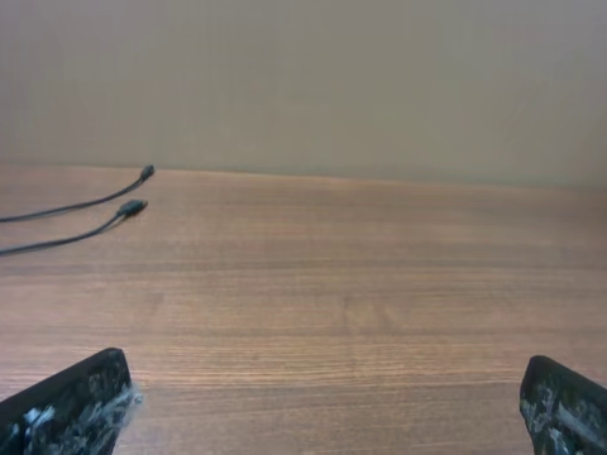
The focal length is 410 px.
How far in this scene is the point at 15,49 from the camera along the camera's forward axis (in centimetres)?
53.3

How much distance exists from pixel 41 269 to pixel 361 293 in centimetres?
29.7

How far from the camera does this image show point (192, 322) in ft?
1.131

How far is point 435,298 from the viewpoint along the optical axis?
39.1 centimetres

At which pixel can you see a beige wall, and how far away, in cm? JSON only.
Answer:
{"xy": [344, 76], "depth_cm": 56.5}

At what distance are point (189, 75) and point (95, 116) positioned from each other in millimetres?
143

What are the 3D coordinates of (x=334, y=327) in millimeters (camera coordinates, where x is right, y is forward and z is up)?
(27, 349, -86)

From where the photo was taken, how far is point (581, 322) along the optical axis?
372mm

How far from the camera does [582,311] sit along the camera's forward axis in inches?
15.22

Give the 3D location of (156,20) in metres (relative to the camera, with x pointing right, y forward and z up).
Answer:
(-0.183, 0.524, 0.258)

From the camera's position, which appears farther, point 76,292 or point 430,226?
point 430,226

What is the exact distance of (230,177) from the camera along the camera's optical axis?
0.598m

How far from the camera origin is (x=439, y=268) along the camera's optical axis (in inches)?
17.07

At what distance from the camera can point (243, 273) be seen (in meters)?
0.406

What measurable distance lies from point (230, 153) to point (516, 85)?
1.414ft

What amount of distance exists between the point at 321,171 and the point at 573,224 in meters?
0.370

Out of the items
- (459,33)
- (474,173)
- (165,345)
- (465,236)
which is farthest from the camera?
(474,173)

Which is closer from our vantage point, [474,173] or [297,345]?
[297,345]
